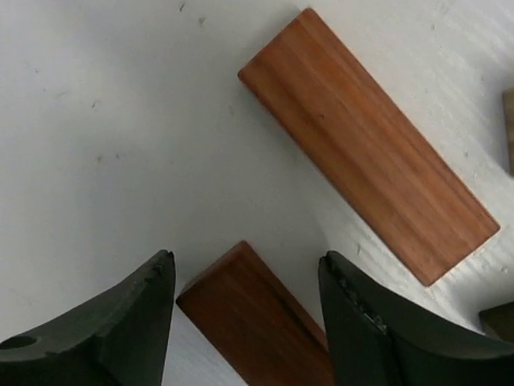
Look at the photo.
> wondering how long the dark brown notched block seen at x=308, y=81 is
8.6 cm
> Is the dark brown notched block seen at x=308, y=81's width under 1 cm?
no
